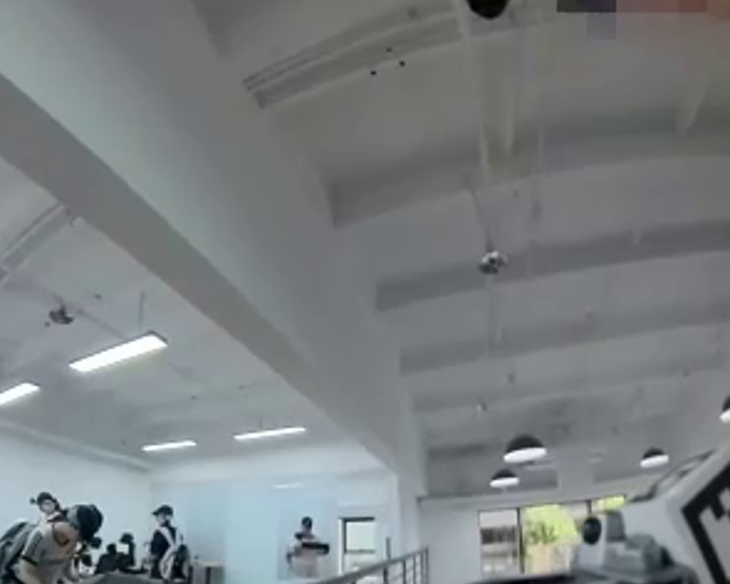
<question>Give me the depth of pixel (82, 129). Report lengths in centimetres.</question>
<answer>~90.4 cm.</answer>
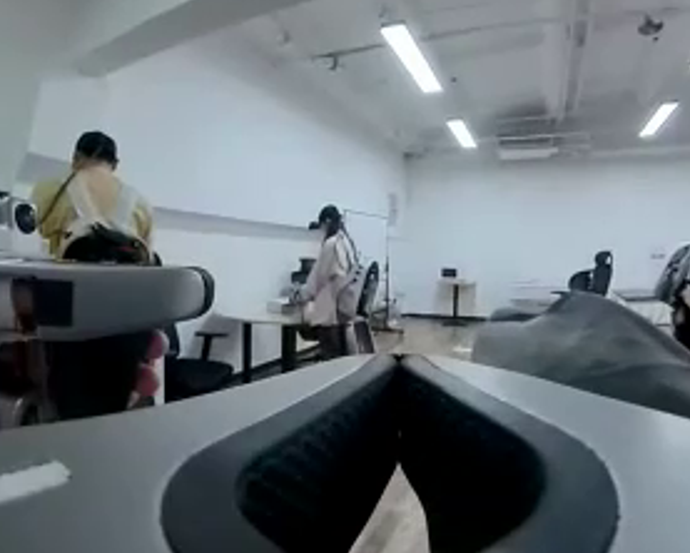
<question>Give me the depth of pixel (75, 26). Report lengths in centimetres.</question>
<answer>~180.9 cm.</answer>
